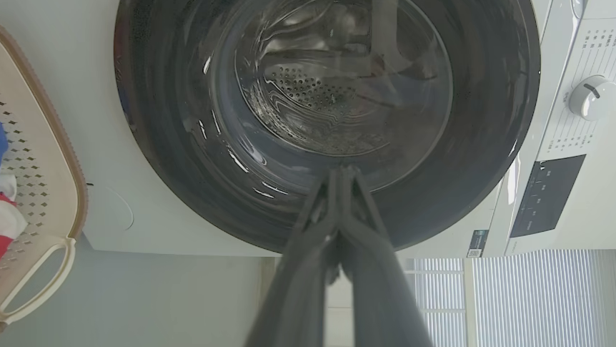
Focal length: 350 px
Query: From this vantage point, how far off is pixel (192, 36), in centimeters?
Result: Close to 40.4 centimeters.
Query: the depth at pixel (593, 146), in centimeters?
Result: Around 45.8 centimeters.
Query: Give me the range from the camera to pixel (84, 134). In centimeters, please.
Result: It's 53.7 centimeters away.
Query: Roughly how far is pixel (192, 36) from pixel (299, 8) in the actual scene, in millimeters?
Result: 129 millimeters or so.
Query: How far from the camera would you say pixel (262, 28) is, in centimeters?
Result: Close to 44.6 centimeters.
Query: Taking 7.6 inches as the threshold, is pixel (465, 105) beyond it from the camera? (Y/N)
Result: Y
